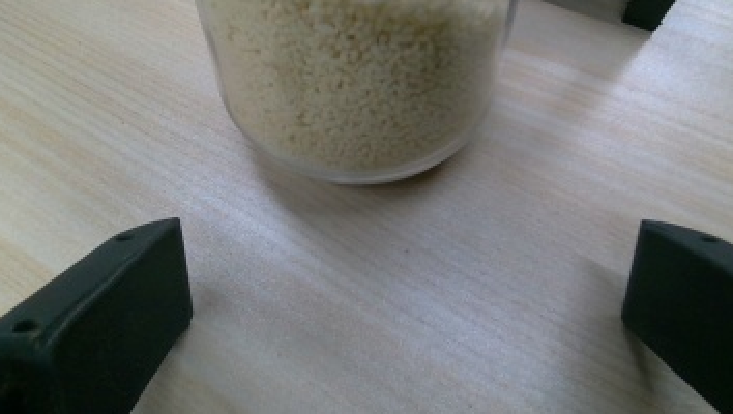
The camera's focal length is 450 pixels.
As seen in the photo, which lies farther from the camera: pixel (344, 58) or pixel (560, 203)?
Answer: In terms of distance to the camera, between pixel (344, 58) and pixel (560, 203) the larger belongs to pixel (560, 203).
From this vantage point, how far off is pixel (694, 168)?
Answer: The camera sees pixel (694, 168) at a depth of 13cm.
Of pixel (355, 30) and pixel (512, 359), which is a longer way from the camera?
Answer: Seen from the camera, of pixel (355, 30) and pixel (512, 359) the further one is pixel (512, 359).
What depth would a depth sensor at the camera report for pixel (437, 65)?
Answer: The estimated depth of pixel (437, 65) from the camera is 9cm.
What's the range from the camera to pixel (191, 319)?
Answer: The camera sees pixel (191, 319) at a depth of 11cm.
Tell me how far it is between pixel (560, 203) and pixel (512, 359).
Answer: The distance from pixel (560, 203) to pixel (512, 359) is 5cm.
